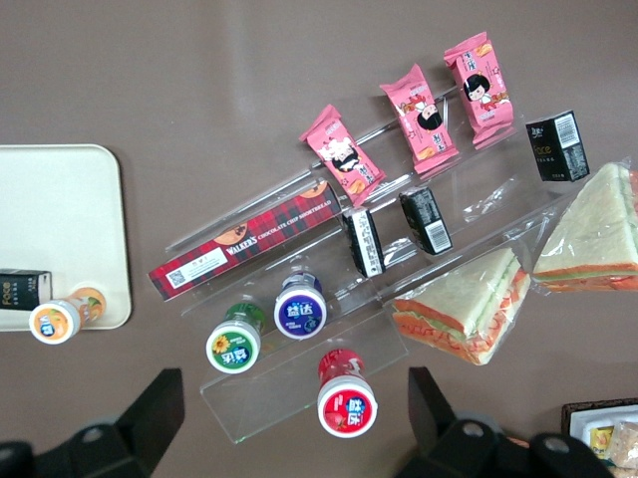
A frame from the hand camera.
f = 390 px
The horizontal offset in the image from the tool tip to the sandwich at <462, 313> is 13.0 centimetres right.
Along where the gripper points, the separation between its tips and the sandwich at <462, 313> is 17.7 centimetres.
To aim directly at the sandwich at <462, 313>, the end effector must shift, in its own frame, down.
